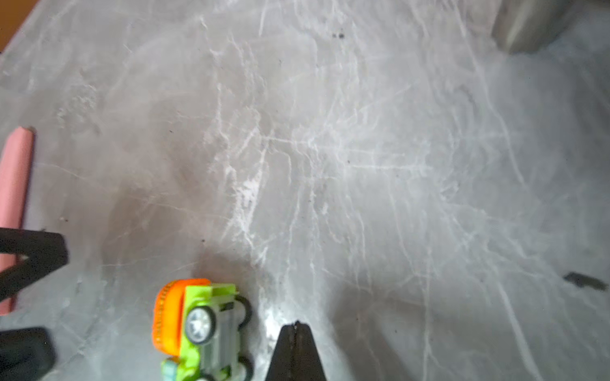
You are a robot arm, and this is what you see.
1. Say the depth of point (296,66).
0.149 metres
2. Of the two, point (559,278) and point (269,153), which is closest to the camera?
point (559,278)
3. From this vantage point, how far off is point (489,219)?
0.107 metres
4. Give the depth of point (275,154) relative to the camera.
0.143 metres
